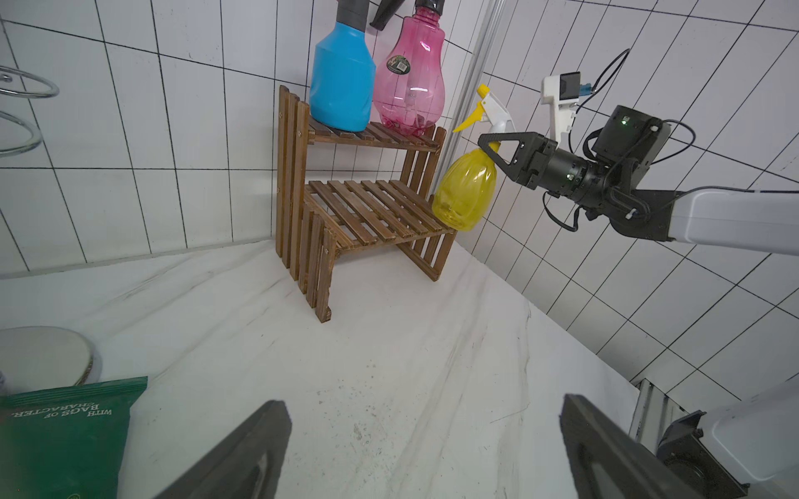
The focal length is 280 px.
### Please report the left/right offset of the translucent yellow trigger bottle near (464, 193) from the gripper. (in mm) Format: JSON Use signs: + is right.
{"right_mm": 71}

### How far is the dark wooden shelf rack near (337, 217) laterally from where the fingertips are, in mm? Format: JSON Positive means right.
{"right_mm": -127}

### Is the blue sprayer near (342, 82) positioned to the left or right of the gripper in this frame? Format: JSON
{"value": "left"}

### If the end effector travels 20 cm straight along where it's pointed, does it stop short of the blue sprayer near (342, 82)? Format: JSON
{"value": true}

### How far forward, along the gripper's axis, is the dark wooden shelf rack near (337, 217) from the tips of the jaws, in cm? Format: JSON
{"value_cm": 38.2}

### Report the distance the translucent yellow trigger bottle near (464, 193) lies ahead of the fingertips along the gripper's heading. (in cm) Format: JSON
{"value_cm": 31.8}

